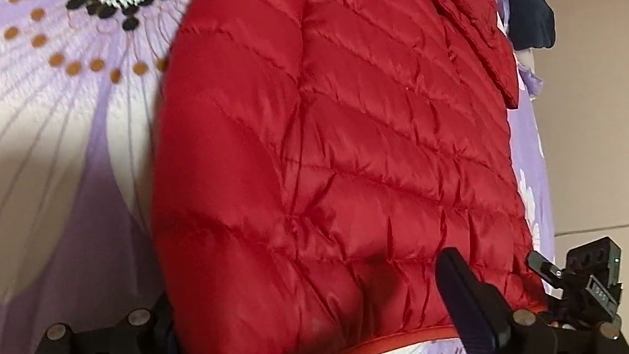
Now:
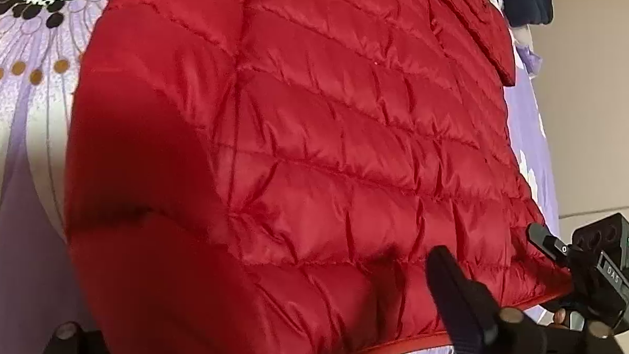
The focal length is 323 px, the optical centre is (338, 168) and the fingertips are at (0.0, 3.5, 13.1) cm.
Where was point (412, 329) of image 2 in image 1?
[432, 320]
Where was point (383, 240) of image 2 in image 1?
[415, 243]
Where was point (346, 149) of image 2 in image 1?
[388, 164]
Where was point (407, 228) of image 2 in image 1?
[433, 233]
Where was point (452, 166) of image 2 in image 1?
[468, 182]
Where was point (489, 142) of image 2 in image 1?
[495, 162]
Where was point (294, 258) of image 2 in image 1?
[342, 255]
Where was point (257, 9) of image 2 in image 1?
[313, 34]
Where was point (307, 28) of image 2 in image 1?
[354, 55]
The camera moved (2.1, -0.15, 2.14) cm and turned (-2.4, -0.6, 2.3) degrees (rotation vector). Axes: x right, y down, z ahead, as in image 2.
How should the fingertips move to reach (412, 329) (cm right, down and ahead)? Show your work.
Same point in image 1: (432, 320)
Lens distortion: too large to triangulate
Depth by eye: about 12.7 cm
Right of the camera: about 3.3 cm
Down from the camera: about 7.1 cm
From the fingertips = (right, down, depth) - fingertips = (3.3, 7.1, 12.7) - (0.0, 3.5, 13.1) = (3.3, 3.6, -0.4) cm
Is that point where the fingertips would close? no
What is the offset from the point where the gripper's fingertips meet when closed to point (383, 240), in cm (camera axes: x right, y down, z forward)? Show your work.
Same point in image 1: (415, 243)
Lens distortion: small
Without the rotation = (415, 243) rotated by (2.4, 0.6, -2.3) degrees = (421, 226)
Disparity in x = 421 - 383 = 38 px
Pixels from centre = 421 - 338 = 83 px
Depth = (focal length * move right - pixels from centre * move ahead) / disparity = (323 * 2.1 - 83 * 2.14) / 38 = (678.3 - 177.62) / 38 = 500.68 / 38 = 13.2 cm
Right of the camera: about 1.9 cm
Down from the camera: about 3.1 cm
From the fingertips = (right, down, depth) - fingertips = (1.9, 3.1, 13.2) - (0.0, 3.5, 13.1) = (1.9, -0.4, 0.1) cm
Is that point where the fingertips would close? yes
